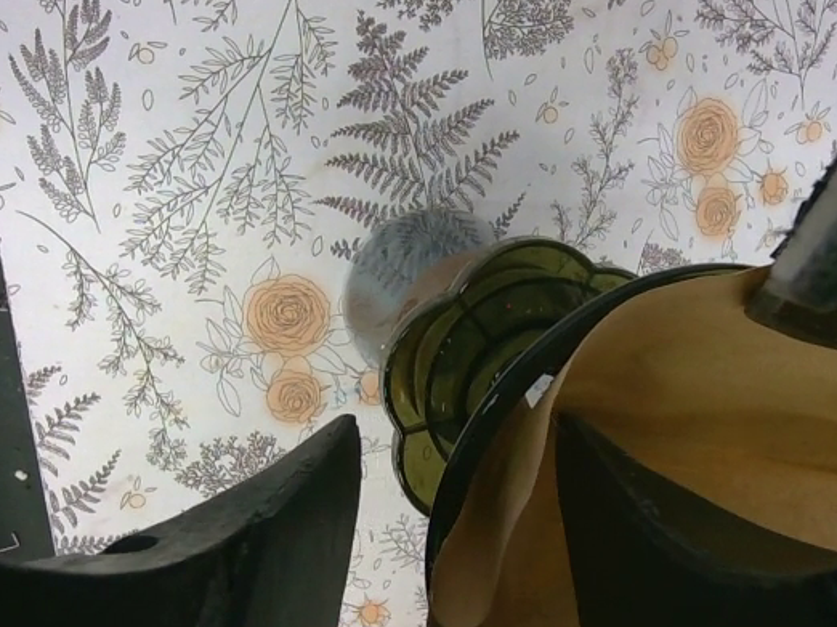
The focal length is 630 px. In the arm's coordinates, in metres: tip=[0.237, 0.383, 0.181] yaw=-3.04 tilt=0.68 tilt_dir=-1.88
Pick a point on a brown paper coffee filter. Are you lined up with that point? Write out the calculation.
Brown paper coffee filter: pixel (778, 427)
Where the gripper would land if lowered straight down: (416, 385)
Error right in the picture ≈ 0.069 m
Error up in the picture ≈ 0.003 m
Picture right, in the arm's axes = (cos(yaw), sin(yaw)) = (cos(-3.04), sin(-3.04)) = (-0.995, -0.101)
Picture up, in the arm's axes = (-sin(yaw), cos(yaw)) = (0.101, -0.995)
Move = error right × picture right + error up × picture up = 0.069 × (-0.995, -0.101) + 0.003 × (0.101, -0.995) = (-0.068, -0.010) m
Goal = tip + move = (0.237, 0.383) + (-0.068, -0.010) = (0.169, 0.373) m
Distance to move = √((-0.068)² + (-0.010)²) = 0.069 m
Lined up (within 0.02 m)? 0.069 ≥ 0.02, so no
